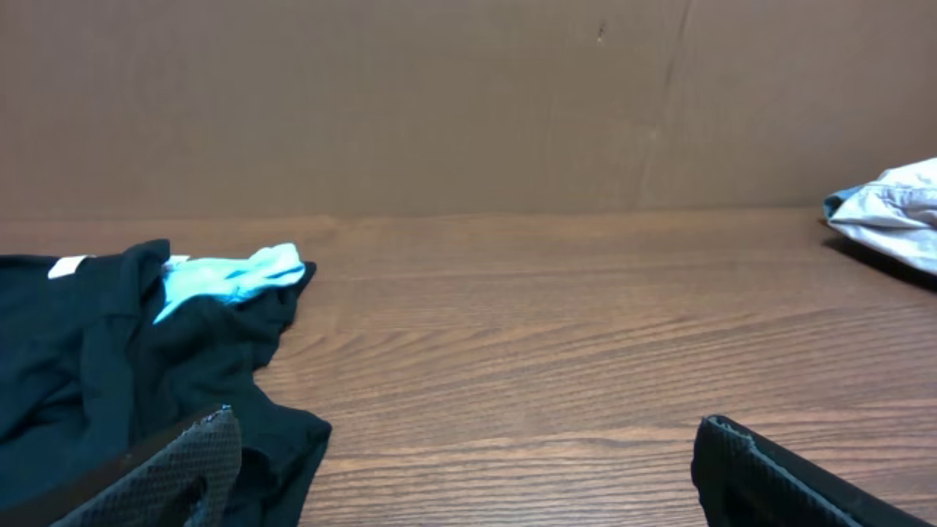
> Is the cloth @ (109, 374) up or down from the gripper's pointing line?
down
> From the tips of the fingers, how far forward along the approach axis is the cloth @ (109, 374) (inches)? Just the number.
5.5
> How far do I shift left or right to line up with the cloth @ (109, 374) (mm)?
left: 203
